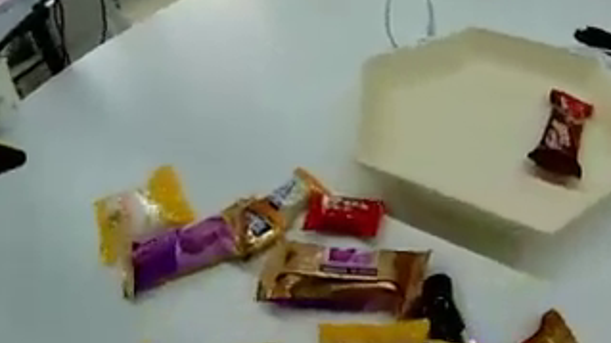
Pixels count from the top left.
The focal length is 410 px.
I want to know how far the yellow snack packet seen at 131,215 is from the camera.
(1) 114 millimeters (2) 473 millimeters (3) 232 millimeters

3

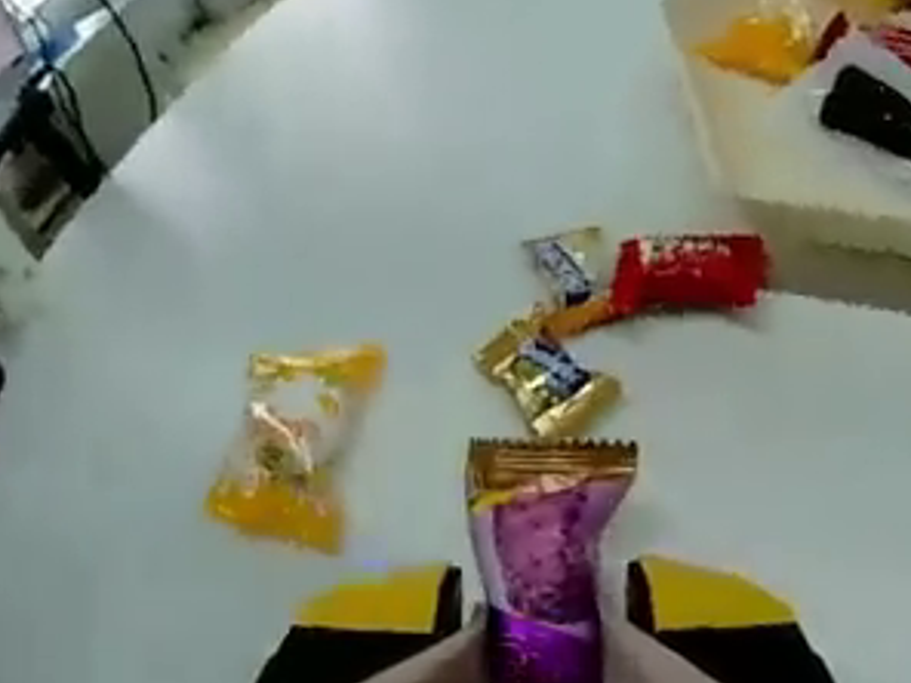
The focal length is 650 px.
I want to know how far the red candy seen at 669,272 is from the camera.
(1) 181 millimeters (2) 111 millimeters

1

